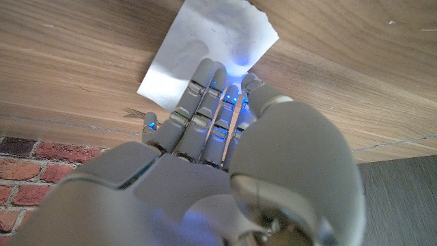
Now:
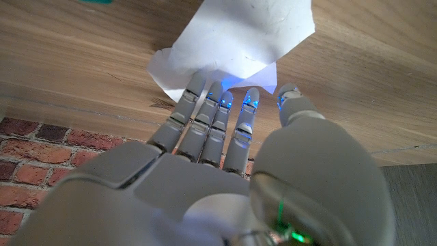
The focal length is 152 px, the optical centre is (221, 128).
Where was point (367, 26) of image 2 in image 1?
[312, 46]
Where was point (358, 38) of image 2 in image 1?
[307, 56]
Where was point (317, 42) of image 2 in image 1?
[273, 59]
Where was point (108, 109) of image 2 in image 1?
[80, 120]
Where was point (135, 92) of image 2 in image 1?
[107, 103]
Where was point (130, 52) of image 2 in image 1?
[96, 65]
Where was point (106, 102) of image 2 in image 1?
[76, 113]
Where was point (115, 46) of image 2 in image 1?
[80, 59]
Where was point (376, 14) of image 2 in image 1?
[317, 37]
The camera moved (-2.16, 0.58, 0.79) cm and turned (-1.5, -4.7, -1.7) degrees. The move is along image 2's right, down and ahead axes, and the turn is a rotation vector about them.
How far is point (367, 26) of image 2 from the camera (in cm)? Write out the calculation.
In image 1: (312, 46)
Lens distortion: small, but non-square pixels can throw off triangulation
Depth ≈ 12.7 cm
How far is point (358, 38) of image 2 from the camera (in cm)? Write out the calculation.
In image 1: (307, 56)
Lens distortion: small, but non-square pixels can throw off triangulation
Depth ≈ 13.7 cm
